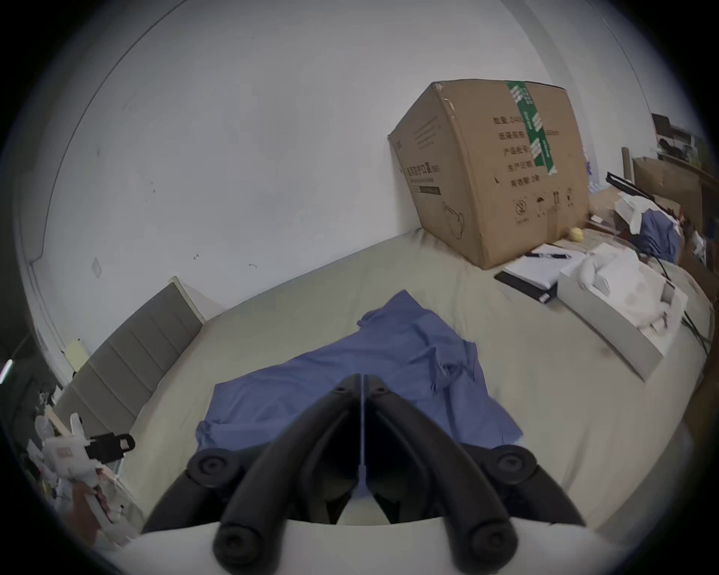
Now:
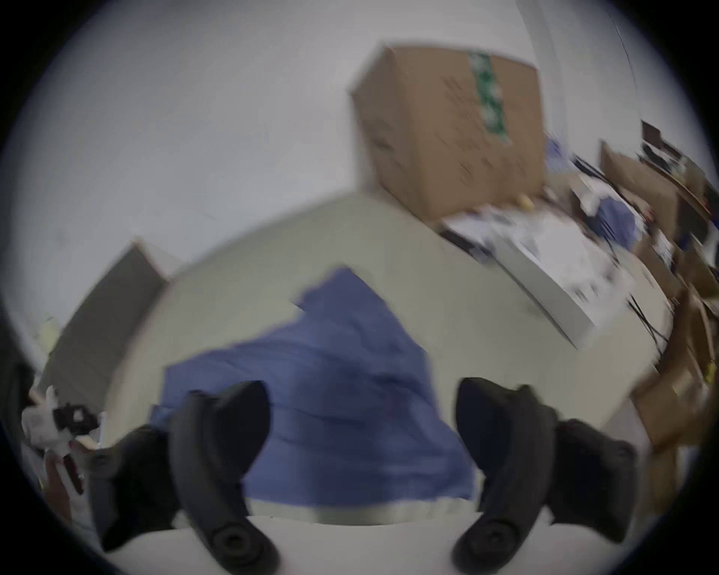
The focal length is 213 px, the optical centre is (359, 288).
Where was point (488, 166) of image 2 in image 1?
[540, 201]
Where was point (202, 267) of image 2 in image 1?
[244, 315]
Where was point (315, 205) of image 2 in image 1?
[361, 255]
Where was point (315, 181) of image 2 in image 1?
[360, 231]
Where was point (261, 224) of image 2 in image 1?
[306, 275]
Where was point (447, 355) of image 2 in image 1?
[529, 419]
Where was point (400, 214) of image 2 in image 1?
[454, 262]
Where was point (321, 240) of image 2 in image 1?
[373, 293]
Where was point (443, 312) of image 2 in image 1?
[520, 370]
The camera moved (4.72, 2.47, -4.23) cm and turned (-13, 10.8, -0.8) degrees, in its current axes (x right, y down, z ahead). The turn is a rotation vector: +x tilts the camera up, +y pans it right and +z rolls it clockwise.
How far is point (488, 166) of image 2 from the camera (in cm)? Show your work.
In image 1: (540, 201)
Lens distortion: too large to triangulate
Estimated depth ≈ 48.6 cm
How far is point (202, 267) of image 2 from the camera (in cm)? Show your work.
In image 1: (244, 315)
Lens distortion: too large to triangulate
Estimated depth ≈ 97.2 cm
